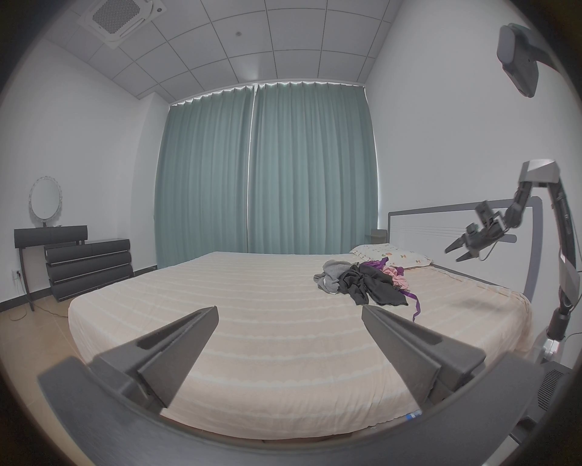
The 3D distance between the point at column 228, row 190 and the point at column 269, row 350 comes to 2.00 m.
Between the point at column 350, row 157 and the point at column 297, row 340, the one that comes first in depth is the point at column 297, row 340.
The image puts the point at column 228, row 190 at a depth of 1.97 m.
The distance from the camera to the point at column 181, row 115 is 1.92 m.
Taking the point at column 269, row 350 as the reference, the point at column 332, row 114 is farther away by 1.49 m.
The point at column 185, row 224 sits 2.04 m from the camera.
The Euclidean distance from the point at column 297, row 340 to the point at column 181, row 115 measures 3.33 m.
